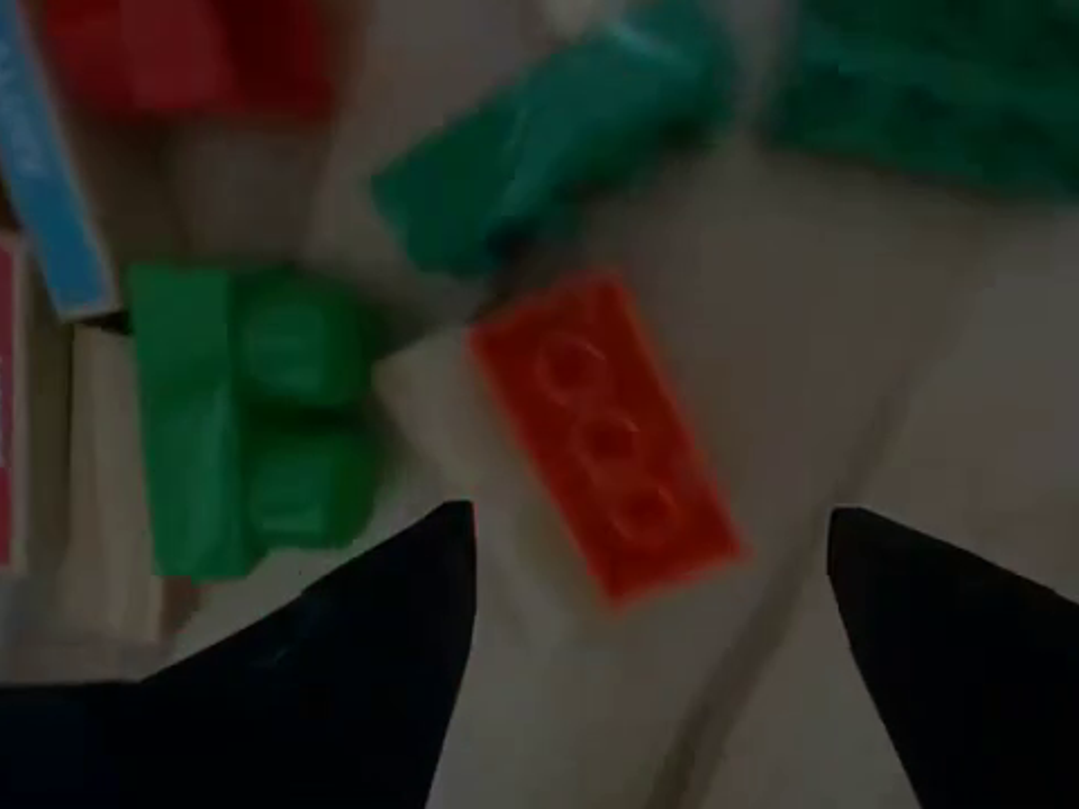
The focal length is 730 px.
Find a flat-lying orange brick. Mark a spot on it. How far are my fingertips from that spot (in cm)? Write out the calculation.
Where the fingertips would meet: pixel (659, 531), depth ~ 10.9 cm
Flat-lying orange brick: pixel (608, 439), depth ~ 14.1 cm
Forward = object depth - fingertip depth = 14.1 - 10.9 = 3.2 cm
Right of the fingertips ~ -0.7 cm
Down from the fingertips ~ -1.2 cm
Total distance = sqrt(forward**2 + right**2 + down**2) = sqrt(3.2**2 + (-0.7)**2 + (-1.2)**2) = 3.5 cm
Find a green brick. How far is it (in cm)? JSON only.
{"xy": [239, 416], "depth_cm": 13.1}
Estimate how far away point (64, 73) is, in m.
0.131
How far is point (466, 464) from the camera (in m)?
0.150
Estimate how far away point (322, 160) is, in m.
0.154
